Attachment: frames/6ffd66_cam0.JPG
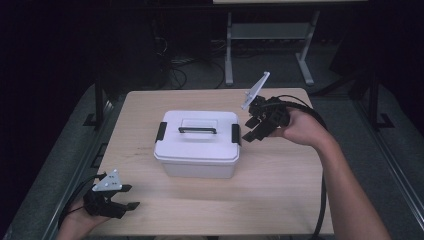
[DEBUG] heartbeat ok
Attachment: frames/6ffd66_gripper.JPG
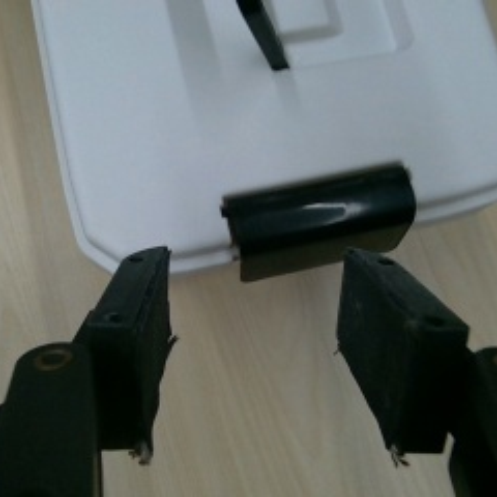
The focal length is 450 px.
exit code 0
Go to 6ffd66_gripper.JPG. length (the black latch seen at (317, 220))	0.068 m.
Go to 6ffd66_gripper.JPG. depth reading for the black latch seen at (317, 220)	0.163 m.
